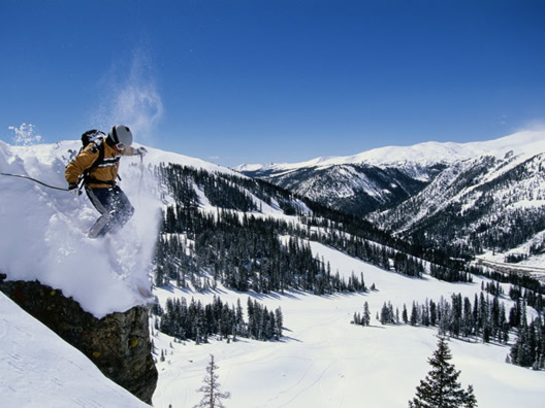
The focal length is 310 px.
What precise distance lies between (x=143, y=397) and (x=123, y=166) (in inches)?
295

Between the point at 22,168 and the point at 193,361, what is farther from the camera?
the point at 193,361

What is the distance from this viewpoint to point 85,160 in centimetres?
799

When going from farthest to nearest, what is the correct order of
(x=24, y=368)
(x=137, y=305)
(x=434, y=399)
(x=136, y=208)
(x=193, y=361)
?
(x=193, y=361), (x=434, y=399), (x=136, y=208), (x=137, y=305), (x=24, y=368)

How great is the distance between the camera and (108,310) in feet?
25.2

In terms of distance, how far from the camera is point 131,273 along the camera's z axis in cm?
858

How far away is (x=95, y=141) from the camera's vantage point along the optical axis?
837cm

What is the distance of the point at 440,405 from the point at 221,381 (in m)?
40.7

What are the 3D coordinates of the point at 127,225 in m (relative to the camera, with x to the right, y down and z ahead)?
(-4.57, 0.67, 9.70)

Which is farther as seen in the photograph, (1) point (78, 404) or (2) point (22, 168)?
(2) point (22, 168)

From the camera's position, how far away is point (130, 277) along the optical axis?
8.48 meters

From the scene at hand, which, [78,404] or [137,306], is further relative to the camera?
[137,306]

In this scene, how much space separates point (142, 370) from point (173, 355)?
64256mm

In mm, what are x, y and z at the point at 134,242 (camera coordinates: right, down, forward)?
(-4229, 1186, 9447)

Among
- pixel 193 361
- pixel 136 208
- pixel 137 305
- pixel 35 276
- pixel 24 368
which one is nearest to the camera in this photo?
pixel 24 368

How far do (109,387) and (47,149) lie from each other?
8.17 m

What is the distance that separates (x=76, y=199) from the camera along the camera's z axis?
361 inches

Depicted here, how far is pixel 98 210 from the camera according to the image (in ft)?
27.8

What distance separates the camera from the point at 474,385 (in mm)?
71078

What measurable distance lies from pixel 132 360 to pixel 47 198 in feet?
16.3

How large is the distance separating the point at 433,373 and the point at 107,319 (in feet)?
94.7

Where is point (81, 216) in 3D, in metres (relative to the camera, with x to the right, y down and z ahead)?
(-5.55, 0.37, 8.86)

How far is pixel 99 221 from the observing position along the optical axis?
27.3ft
